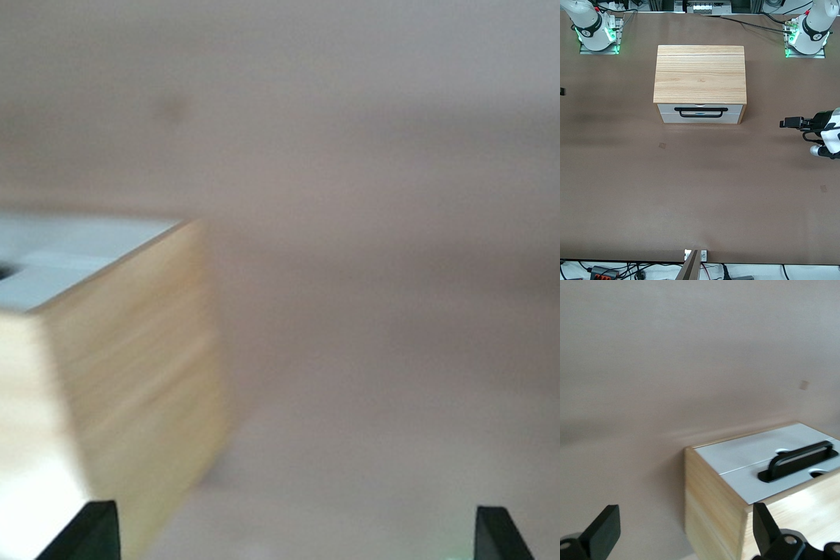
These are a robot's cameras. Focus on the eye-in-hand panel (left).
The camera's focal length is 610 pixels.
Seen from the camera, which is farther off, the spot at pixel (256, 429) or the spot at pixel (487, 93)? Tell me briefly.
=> The spot at pixel (256, 429) is the farther one.
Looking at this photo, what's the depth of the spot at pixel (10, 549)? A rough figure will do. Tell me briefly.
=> The depth is 53cm.
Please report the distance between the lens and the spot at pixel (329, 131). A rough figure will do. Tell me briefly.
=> The spot at pixel (329, 131) sits about 49cm away.
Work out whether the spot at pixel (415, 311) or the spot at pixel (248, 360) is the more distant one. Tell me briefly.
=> The farther one is the spot at pixel (248, 360).
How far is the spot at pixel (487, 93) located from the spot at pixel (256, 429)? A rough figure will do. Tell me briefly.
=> That's roughly 41cm.
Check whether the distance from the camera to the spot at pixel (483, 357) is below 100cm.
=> yes
